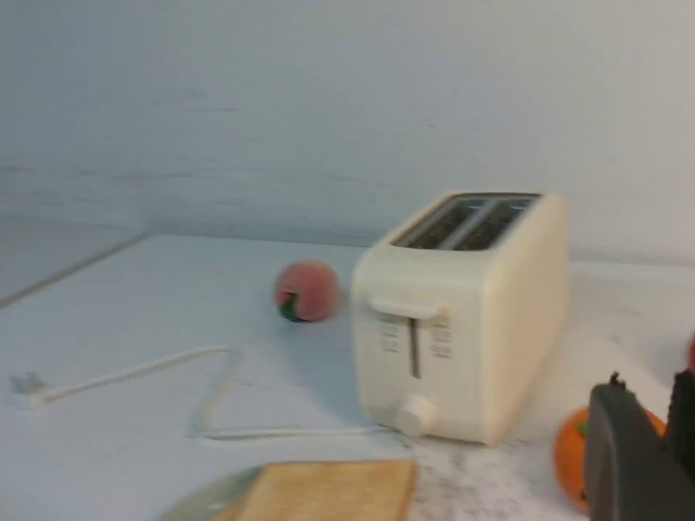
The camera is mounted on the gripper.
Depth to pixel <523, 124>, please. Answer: approx. 68.8 centimeters
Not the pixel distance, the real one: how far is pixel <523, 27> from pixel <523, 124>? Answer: approx. 9.8 centimeters
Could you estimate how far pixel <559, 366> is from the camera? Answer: approx. 52.1 centimeters
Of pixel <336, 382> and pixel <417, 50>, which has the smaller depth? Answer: pixel <336, 382>
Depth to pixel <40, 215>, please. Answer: approx. 106.5 centimeters
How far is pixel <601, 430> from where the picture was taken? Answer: approx. 9.4 centimeters
